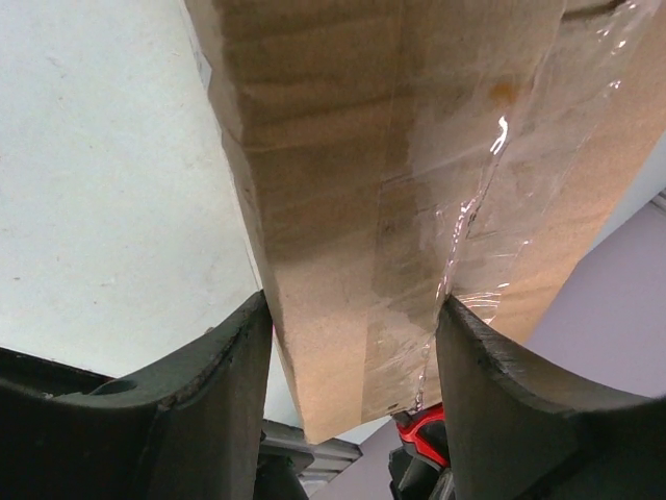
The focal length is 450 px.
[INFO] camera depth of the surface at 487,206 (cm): 10.3
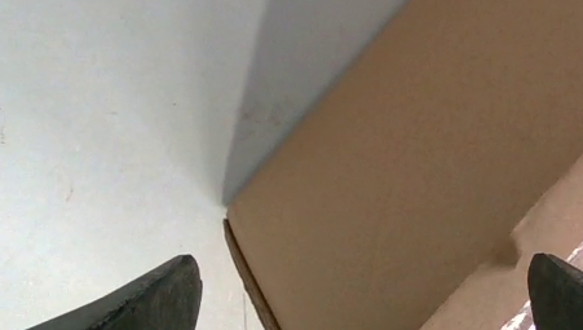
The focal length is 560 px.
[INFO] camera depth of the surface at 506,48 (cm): 17.7
